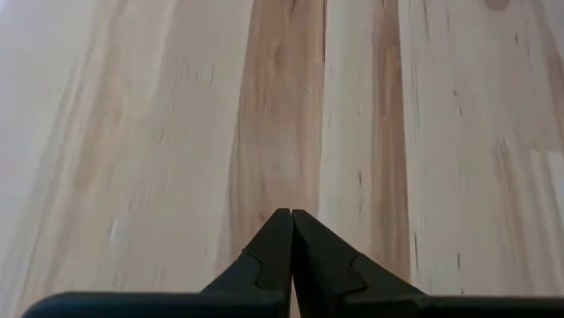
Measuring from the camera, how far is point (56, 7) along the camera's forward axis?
0.180 m

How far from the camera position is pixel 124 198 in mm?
148

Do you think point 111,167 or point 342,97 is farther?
point 342,97

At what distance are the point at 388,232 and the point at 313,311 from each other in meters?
0.092

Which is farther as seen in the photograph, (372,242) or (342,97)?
(342,97)

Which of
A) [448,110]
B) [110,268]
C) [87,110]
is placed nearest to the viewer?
[110,268]

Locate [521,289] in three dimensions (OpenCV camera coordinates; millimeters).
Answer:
(110, 60, 157)

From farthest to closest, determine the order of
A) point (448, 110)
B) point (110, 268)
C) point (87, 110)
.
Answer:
point (448, 110)
point (87, 110)
point (110, 268)

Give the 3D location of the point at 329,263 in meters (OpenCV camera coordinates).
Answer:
(0.010, 0.022, 0.070)

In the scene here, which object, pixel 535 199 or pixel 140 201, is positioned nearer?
pixel 140 201

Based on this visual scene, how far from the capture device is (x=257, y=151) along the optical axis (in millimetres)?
165

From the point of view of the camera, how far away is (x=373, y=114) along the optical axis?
0.181 m

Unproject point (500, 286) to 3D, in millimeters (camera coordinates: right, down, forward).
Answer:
(100, 59, 156)

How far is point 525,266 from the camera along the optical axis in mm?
161

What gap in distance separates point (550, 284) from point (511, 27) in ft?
0.498

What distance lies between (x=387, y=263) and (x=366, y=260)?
0.296 feet

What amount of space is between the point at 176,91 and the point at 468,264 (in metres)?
0.165

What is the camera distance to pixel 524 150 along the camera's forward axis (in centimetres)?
18.4

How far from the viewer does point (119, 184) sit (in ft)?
0.493

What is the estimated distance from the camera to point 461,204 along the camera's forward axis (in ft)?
0.553

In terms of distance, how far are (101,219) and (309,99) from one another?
0.116 metres

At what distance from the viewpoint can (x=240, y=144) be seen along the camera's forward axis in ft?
0.541

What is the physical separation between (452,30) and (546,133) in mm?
78
